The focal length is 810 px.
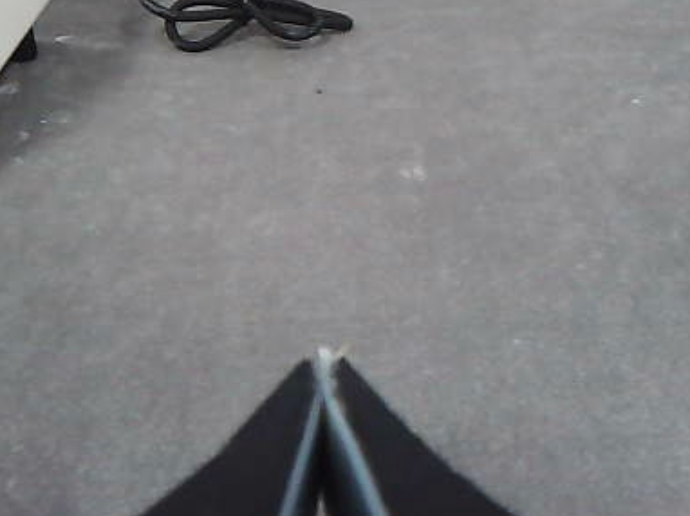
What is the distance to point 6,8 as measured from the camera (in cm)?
44.4

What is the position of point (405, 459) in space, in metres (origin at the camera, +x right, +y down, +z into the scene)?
(0.007, 0.023, 0.095)

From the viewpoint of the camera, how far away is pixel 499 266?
13.97 inches

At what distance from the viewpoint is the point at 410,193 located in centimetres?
40.0

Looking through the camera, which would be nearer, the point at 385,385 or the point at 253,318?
the point at 385,385

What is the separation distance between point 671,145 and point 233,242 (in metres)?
0.248

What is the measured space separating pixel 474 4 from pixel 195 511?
597 mm

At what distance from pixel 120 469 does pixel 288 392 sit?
16.7 cm

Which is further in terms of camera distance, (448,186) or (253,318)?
(448,186)

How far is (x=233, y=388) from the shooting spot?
29.1cm

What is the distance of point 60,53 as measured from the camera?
0.530 meters

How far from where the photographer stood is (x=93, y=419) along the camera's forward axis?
277mm

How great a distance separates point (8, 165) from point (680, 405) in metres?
0.328

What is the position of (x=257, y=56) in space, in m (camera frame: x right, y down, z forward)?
(-0.059, -0.135, 0.538)

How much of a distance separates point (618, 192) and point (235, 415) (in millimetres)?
231

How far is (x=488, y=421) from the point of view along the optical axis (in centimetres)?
28.3

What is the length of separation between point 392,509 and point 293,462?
0.014 meters

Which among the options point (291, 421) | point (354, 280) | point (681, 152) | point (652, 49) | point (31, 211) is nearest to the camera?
point (291, 421)

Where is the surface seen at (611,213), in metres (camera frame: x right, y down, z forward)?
(0.127, -0.021, 0.391)

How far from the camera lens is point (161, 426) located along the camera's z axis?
276mm

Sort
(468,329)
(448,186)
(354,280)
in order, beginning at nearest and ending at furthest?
1. (468,329)
2. (354,280)
3. (448,186)

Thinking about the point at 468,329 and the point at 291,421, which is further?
the point at 468,329

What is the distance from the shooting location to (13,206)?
14.95 inches
